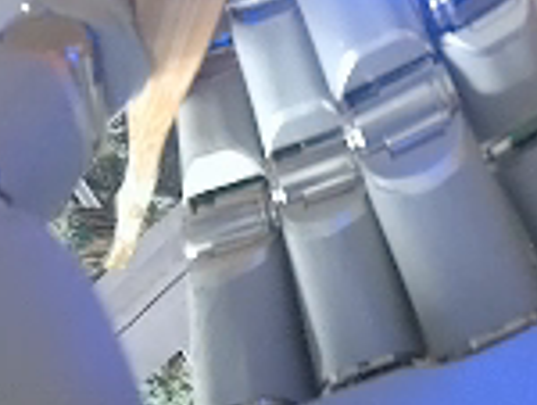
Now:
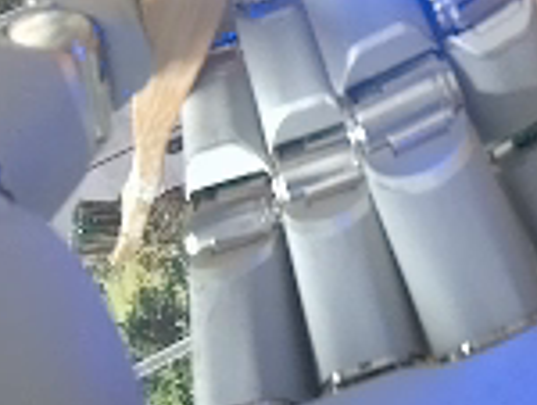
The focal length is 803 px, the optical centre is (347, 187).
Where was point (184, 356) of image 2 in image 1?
hidden
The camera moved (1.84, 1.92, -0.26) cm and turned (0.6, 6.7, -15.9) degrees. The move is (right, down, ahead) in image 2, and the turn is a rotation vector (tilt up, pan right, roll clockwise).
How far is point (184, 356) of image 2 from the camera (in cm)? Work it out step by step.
Match in image 1: hidden, so can't triangulate
Depth ≈ 61.1 cm
